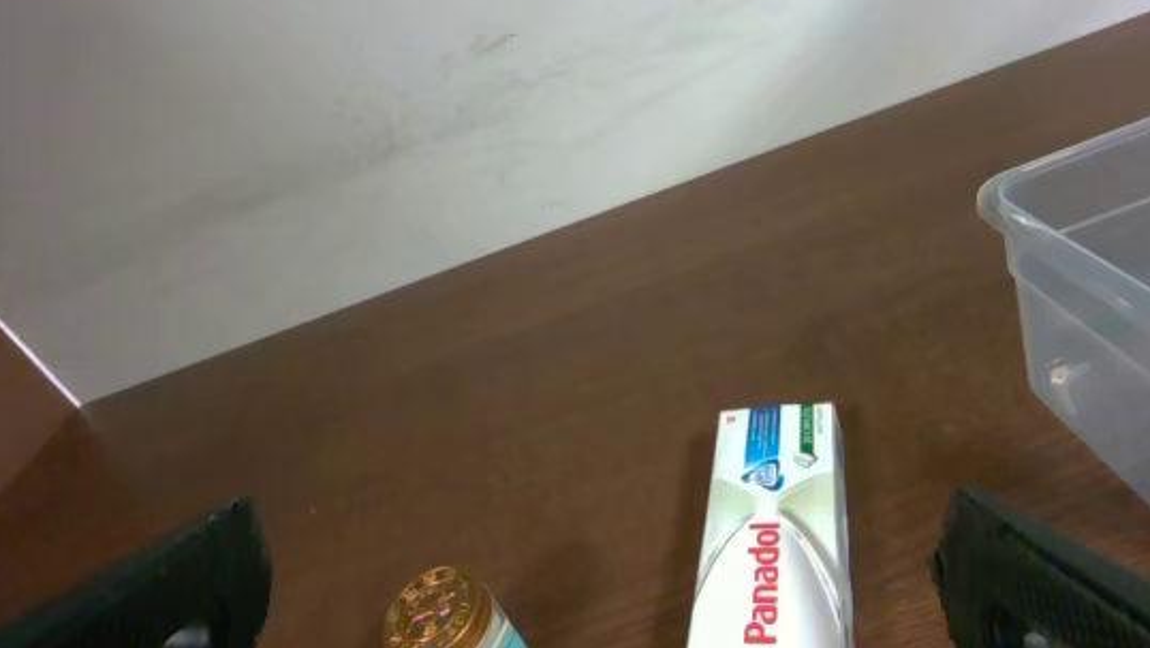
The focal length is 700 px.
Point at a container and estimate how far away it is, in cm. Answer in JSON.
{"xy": [447, 627], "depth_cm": 22.9}
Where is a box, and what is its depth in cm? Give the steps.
Pixel: (770, 602)
Edges: (704, 534), (845, 534)
Span in the image = 845 − 704 = 141 px
Physical span ≈ 5.1 cm
Distance from the camera = focal length × physical span ÷ span in the image = 700 × 5.1 ÷ 141 = 25.3 cm
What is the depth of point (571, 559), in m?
0.312
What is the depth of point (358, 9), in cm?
54.1
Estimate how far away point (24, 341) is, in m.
0.641
